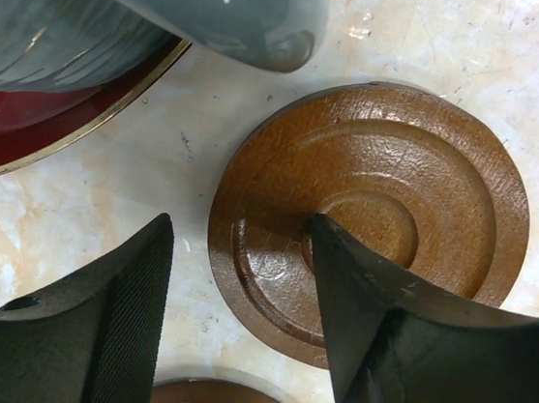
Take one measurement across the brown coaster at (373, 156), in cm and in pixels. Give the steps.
Real span ≈ 10.8 cm
Opposite edges: (212, 269), (512, 162)
Apparent span = √((512 - 212)² + (269 - 162)²) = 319 px
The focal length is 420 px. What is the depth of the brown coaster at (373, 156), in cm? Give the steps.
Distance = focal length · real span / apparent span = 420 · 10.8 / 319 = 14.2 cm
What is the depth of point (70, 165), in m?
0.157
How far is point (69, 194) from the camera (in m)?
0.161
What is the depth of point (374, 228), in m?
0.147
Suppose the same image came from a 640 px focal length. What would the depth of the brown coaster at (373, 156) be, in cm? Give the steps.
Distance = focal length · real span / apparent span = 640 · 10.8 / 319 = 21.7 cm
